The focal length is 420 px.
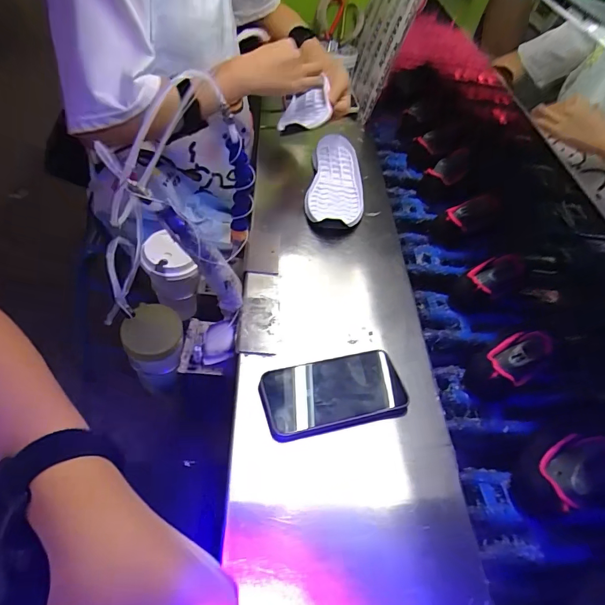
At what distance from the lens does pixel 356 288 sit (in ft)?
2.014

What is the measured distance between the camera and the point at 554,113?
704 millimetres

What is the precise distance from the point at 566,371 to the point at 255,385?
44.3 cm

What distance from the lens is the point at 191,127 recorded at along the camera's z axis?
2.036 ft

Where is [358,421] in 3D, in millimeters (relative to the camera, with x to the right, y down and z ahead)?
(61, 132, 467)

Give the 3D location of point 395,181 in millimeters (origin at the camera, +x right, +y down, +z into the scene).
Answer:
(197, -259, 901)

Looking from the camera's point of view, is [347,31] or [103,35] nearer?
[103,35]

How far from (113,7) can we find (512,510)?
0.734 metres

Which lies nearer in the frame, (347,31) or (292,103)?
(292,103)

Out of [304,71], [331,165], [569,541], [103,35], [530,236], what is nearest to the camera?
[569,541]

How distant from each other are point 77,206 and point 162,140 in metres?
0.915

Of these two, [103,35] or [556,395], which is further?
[556,395]

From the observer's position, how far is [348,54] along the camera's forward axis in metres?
1.086

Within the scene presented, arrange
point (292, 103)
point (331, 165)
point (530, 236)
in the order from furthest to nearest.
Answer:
point (530, 236), point (331, 165), point (292, 103)

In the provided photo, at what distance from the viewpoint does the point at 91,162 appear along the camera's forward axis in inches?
29.46

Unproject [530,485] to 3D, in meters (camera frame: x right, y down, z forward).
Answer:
(0.260, 0.208, 0.482)

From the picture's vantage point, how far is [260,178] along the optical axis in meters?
1.053

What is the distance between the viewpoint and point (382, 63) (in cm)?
91.2

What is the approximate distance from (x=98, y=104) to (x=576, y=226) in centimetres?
94.6

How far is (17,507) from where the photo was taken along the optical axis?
0.220 meters

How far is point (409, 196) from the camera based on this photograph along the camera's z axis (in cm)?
86.7

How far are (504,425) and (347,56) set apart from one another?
3.137 ft

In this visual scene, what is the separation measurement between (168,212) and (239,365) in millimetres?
190
